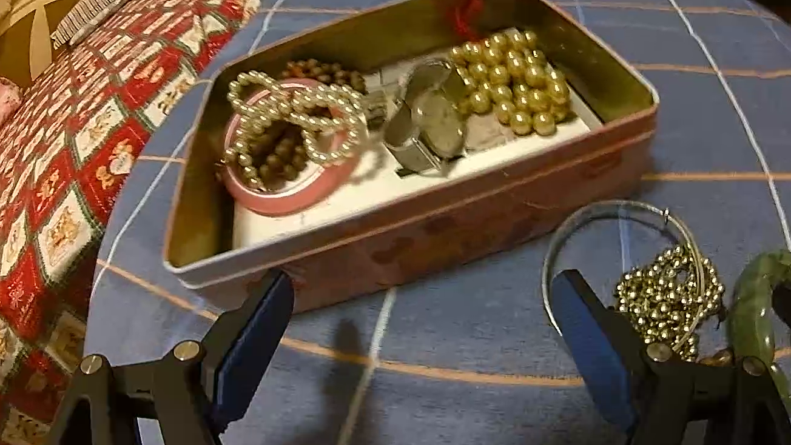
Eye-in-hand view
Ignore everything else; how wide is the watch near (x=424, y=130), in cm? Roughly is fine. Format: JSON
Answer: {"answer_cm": 3}
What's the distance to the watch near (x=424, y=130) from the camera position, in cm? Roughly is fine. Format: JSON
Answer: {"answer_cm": 16}
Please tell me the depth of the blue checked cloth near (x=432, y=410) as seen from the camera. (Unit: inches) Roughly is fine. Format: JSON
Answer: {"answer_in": 4}
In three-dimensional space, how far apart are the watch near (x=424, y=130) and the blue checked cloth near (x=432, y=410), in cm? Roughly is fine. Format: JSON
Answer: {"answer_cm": 11}
